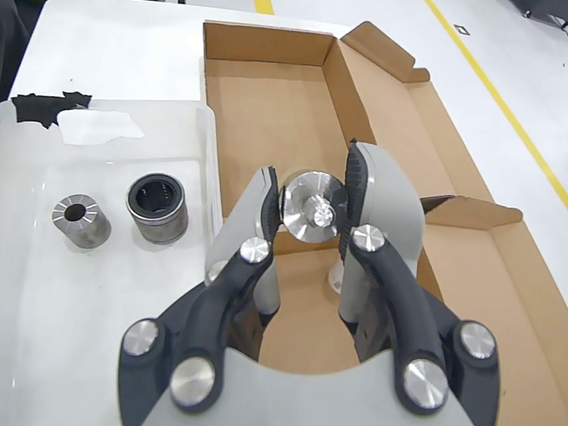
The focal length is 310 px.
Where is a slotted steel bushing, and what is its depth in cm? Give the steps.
Position in the image: (81, 224)
Edge pixels: (62, 198), (101, 244)
Size in pixels = √((101 − 62)² + (244 − 198)²) = 60 px
Actual size ≈ 5.9 cm
Depth = focal length × actual size ÷ size in pixels = 310 × 5.9 ÷ 60 = 30.5 cm
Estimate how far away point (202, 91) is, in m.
0.47
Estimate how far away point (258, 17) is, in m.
0.60
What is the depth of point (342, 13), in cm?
189.2
